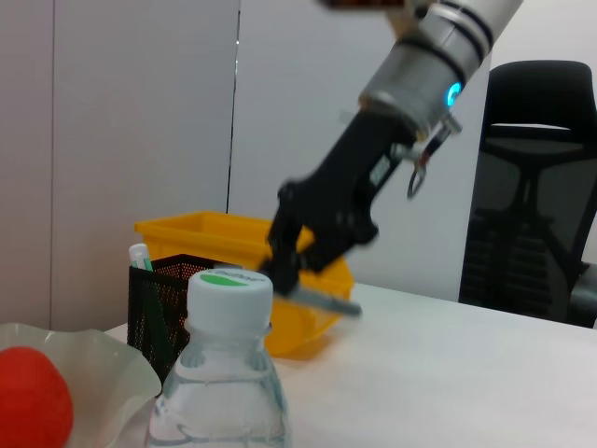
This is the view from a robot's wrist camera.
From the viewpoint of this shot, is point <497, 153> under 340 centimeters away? yes
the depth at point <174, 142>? 79.5 centimeters
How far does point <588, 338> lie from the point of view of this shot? 72.9 centimeters
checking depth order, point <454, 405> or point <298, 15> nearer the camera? point <454, 405>
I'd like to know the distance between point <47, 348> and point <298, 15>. 64.2 centimeters
